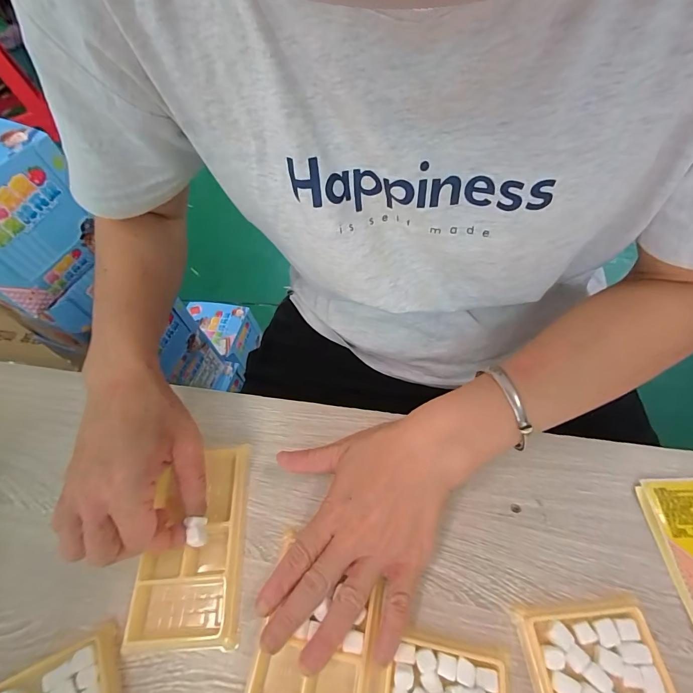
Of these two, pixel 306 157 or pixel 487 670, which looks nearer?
pixel 306 157

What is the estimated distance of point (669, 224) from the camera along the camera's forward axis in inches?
8.36

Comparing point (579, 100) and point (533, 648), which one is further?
point (533, 648)

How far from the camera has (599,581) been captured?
0.806ft

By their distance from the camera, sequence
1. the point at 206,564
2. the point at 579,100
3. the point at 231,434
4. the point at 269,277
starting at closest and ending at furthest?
1. the point at 579,100
2. the point at 206,564
3. the point at 231,434
4. the point at 269,277

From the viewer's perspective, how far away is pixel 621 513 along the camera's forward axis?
26.7 cm

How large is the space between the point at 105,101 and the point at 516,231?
0.248 meters

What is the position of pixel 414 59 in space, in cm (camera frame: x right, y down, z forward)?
(3.1, -13.1, 16.9)

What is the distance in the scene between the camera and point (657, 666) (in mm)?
216

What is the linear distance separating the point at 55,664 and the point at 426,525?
0.255m

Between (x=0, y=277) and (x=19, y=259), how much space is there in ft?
0.081

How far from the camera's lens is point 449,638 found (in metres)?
0.236

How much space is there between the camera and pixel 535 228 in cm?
20.9

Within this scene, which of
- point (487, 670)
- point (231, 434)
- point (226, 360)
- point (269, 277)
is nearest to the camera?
point (487, 670)

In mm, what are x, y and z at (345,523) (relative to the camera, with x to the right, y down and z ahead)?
(-1, 119, 250)

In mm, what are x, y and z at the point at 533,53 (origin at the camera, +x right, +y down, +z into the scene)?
(79, -124, 157)

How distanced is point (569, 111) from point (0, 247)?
0.484 meters

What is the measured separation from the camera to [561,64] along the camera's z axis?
6.15 inches

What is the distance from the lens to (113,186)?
27.8 cm

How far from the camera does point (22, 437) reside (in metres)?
0.364

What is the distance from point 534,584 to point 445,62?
0.311m

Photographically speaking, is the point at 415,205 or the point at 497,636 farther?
the point at 497,636

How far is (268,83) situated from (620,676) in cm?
37.8
